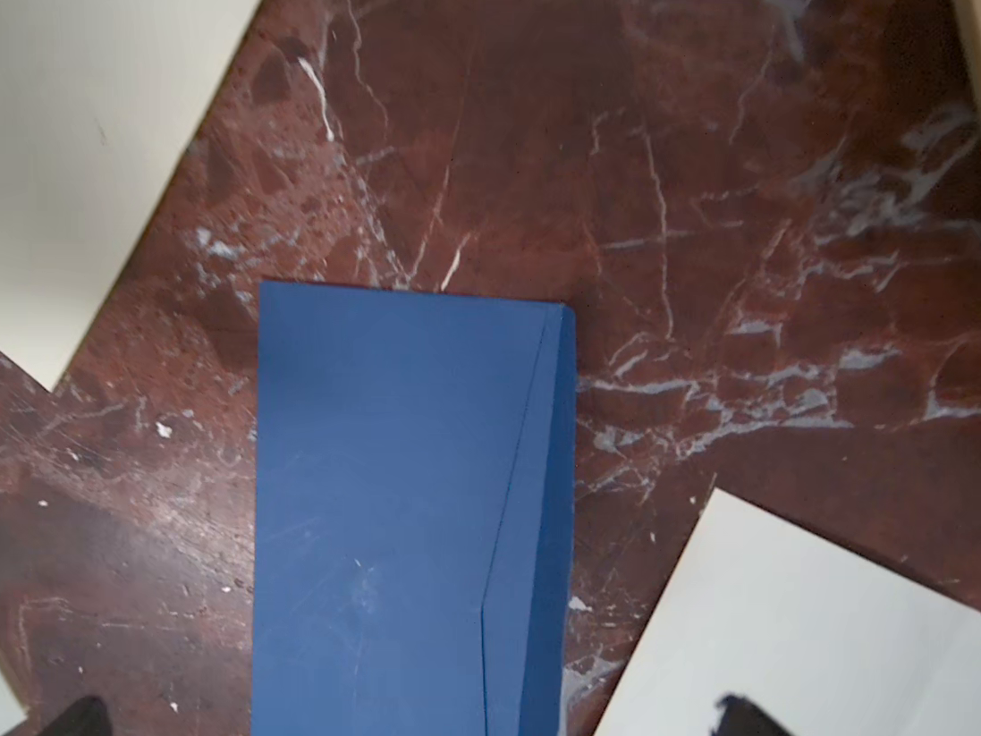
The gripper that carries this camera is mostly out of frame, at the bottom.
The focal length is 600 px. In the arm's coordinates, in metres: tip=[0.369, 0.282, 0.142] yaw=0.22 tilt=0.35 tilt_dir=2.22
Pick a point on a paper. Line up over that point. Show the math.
Paper: pixel (413, 418)
Where the gripper would land: (467, 472)
Error right in the picture ≈ -0.020 m
Error up in the picture ≈ 0.018 m
Picture right, in the arm's axes = (cos(yaw), sin(yaw)) = (cos(0.22), sin(0.22)) = (0.976, 0.218)
Picture up, in the arm's axes = (-sin(yaw), cos(yaw)) = (-0.218, 0.976)
Move = error right × picture right + error up × picture up = -0.020 × (0.976, 0.218) + 0.018 × (-0.218, 0.976) = (-0.023, 0.013) m
Target = tip + move = (0.369, 0.282) + (-0.023, 0.013) = (0.346, 0.295) m
Distance to move = √((-0.023)² + 0.013²) = 0.026 m
Already lined up (within 0.02 m)? 0.026 ≥ 0.02, so no
